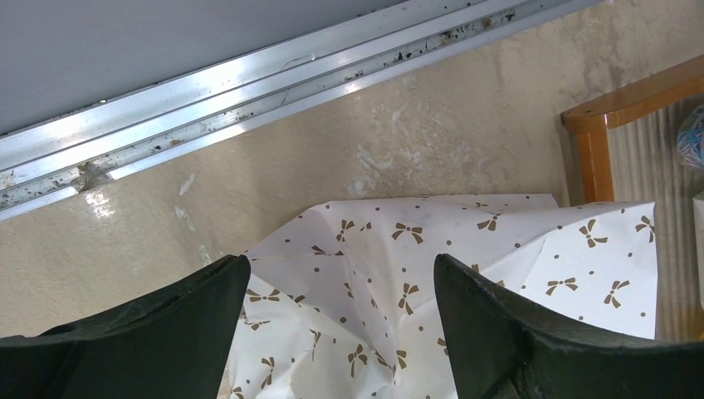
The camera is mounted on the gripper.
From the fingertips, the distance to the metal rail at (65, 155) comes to 17.8cm.
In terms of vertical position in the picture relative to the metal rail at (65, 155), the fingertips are further down.
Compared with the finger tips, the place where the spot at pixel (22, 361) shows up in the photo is lower.
